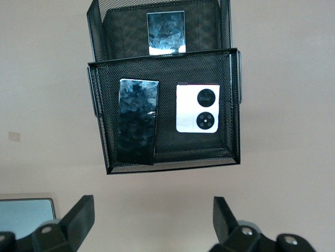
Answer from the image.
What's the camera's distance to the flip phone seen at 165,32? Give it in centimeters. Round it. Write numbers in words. Forty centimetres
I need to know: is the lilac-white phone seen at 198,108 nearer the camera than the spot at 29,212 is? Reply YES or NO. YES
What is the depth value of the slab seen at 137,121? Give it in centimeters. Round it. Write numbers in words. Thirty-seven centimetres
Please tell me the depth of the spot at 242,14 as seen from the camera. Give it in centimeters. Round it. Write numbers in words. Forty-six centimetres
